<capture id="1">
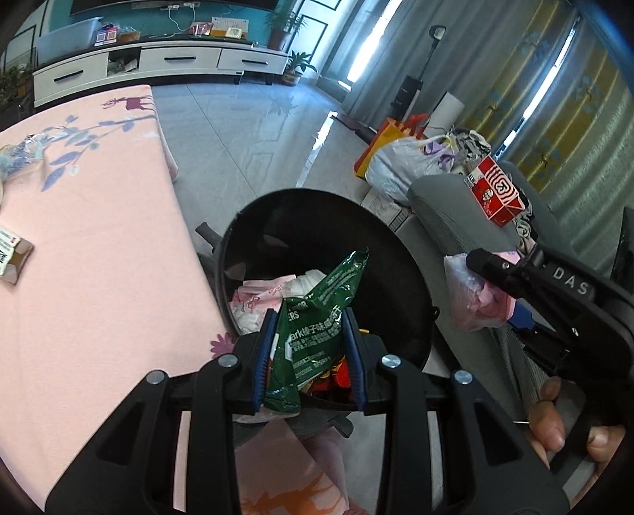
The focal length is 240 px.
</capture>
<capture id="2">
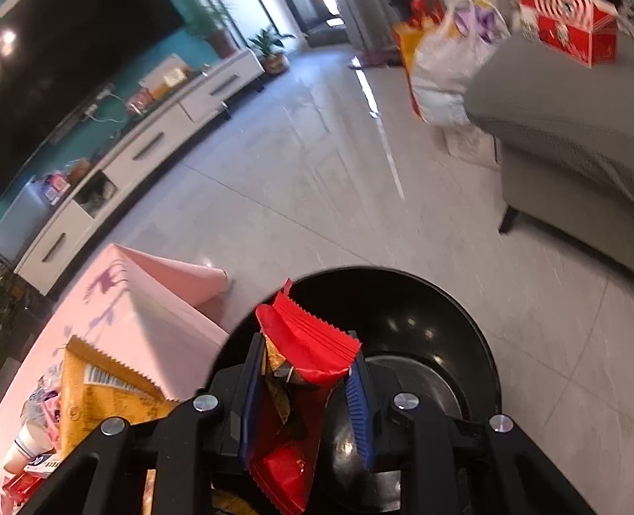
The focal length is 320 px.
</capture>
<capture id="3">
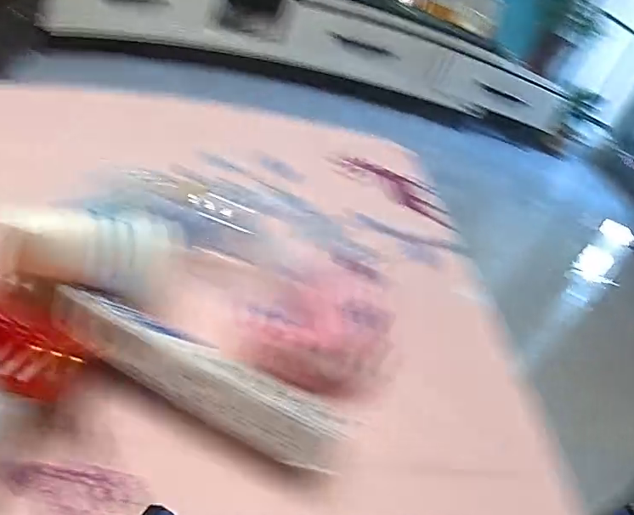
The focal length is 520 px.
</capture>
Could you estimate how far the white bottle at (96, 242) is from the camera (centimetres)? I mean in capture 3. 23.8 cm
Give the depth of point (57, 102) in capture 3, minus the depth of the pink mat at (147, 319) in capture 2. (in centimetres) 10.2 cm
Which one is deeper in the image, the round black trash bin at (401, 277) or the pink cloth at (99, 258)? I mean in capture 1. the round black trash bin
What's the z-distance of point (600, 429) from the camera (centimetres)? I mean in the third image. 93.6 cm
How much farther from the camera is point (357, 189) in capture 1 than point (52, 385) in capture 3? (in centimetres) 96.3 cm
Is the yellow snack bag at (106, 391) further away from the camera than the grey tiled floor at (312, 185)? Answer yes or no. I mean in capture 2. no
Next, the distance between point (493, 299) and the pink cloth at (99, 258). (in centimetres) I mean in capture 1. 28.7 cm
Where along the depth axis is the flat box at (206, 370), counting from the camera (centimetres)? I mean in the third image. 21.8 cm
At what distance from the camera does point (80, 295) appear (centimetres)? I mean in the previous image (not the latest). 46.4 cm
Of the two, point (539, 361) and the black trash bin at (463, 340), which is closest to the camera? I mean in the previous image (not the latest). the black trash bin at (463, 340)
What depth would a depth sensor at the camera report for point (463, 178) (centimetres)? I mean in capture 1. 69.1 cm
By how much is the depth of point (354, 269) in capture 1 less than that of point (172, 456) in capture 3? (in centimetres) 8.2 cm
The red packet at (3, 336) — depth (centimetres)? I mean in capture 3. 18.8 cm
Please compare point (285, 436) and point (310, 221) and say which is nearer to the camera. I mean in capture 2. point (285, 436)
